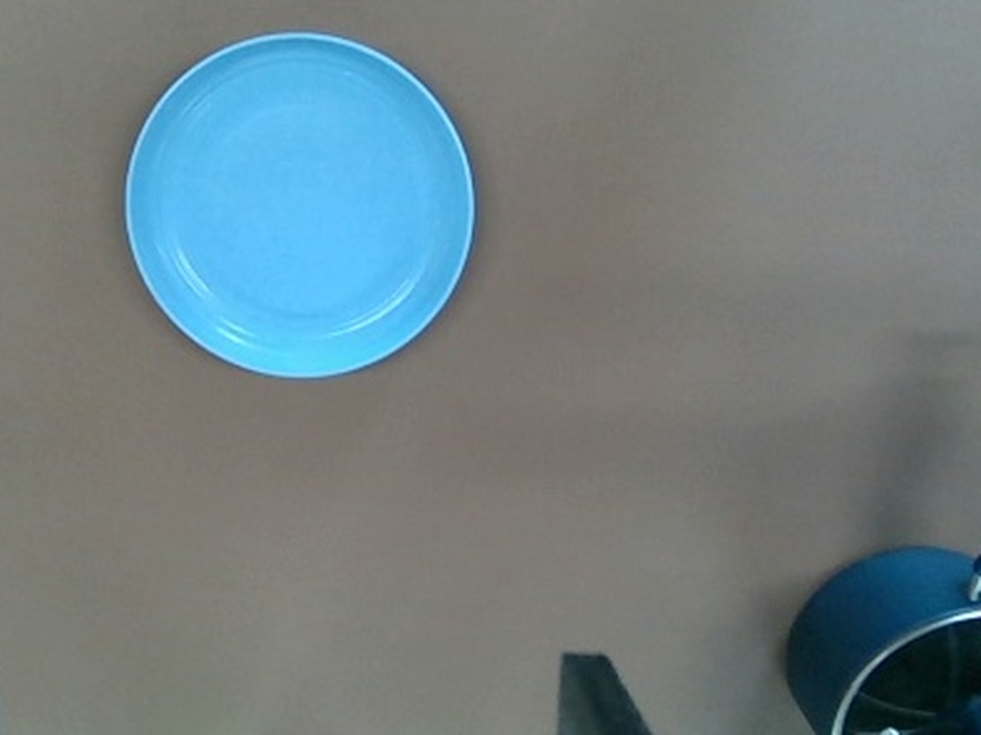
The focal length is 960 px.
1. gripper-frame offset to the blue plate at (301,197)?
13 mm left, 88 mm up, 415 mm forward
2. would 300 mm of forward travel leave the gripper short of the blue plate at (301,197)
yes
